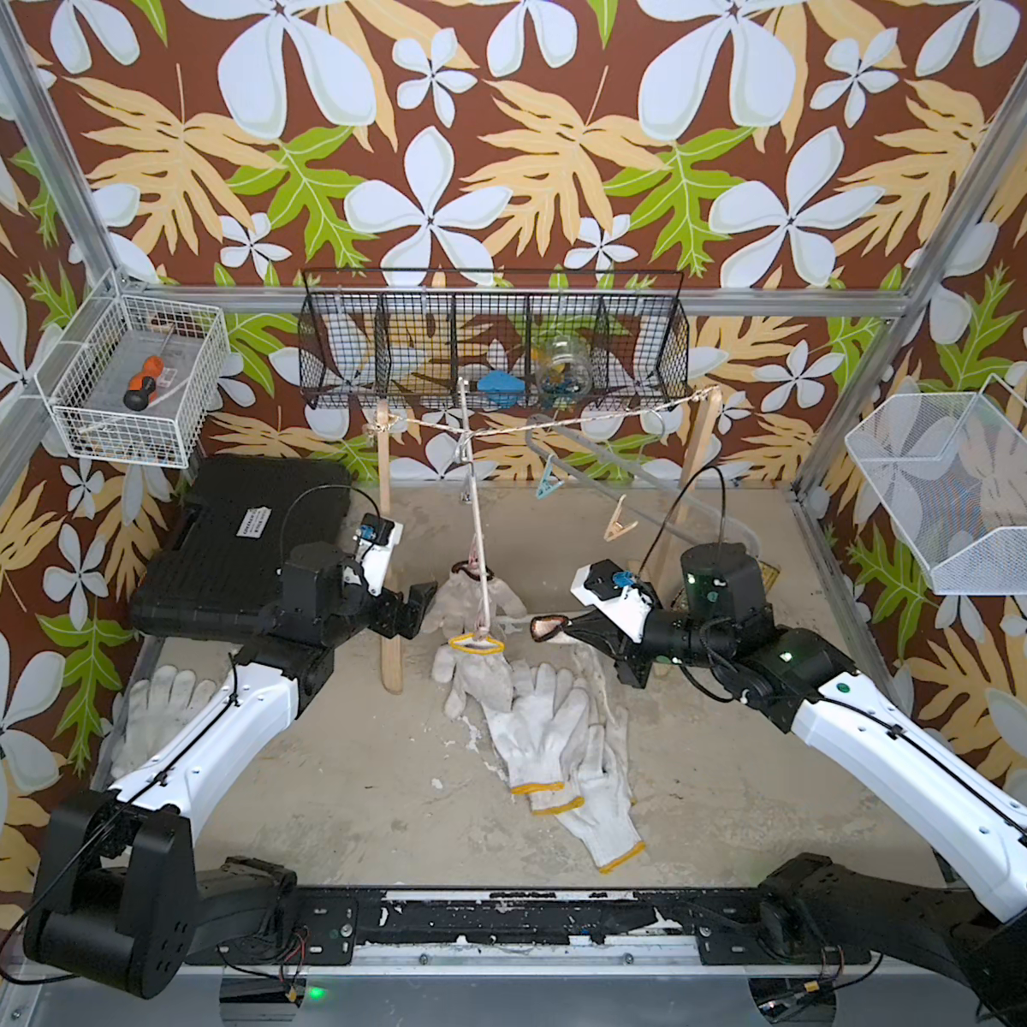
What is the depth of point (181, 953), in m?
0.449
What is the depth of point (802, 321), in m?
1.001
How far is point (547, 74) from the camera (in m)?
0.739
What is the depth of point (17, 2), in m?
0.698
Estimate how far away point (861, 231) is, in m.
0.894
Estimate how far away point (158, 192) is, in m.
0.855
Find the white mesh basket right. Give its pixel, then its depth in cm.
(986, 496), 82.7 cm
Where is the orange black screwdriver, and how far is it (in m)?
(143, 388), 0.811 m
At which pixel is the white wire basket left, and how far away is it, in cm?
(136, 376), 81.6 cm
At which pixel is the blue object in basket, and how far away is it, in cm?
(498, 387), 95.9 cm
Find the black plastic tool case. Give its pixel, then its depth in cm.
(221, 560), 103.4 cm
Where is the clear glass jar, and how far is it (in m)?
(566, 376), 1.002 m
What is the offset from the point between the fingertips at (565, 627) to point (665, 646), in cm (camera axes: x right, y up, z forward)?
8.8, -0.7, -9.6
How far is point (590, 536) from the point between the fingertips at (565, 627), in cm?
14.7
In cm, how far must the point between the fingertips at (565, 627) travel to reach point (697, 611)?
17.6
